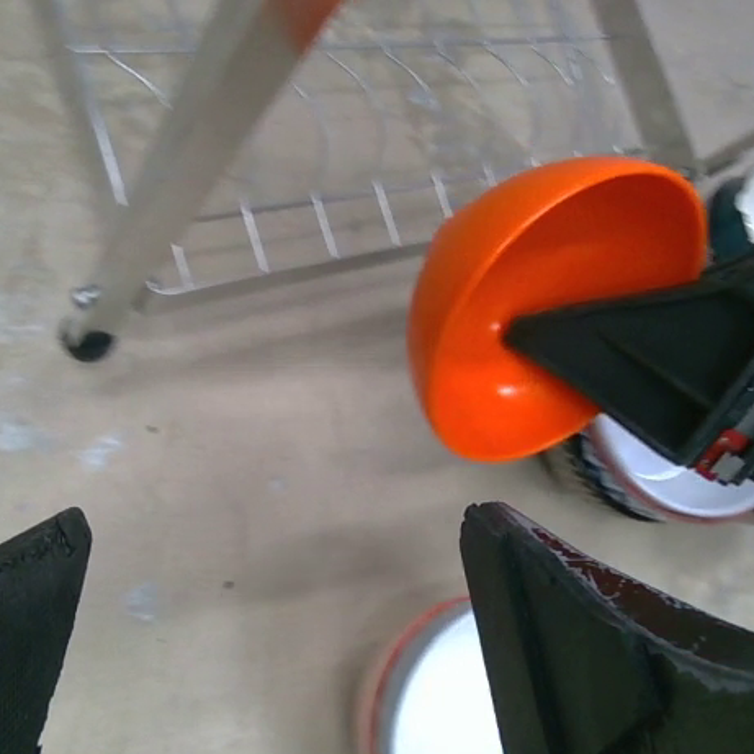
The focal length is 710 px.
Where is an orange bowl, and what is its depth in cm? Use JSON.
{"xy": [581, 233], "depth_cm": 24.2}
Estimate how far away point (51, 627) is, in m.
0.126
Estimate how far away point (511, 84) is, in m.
0.486
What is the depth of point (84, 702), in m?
0.298
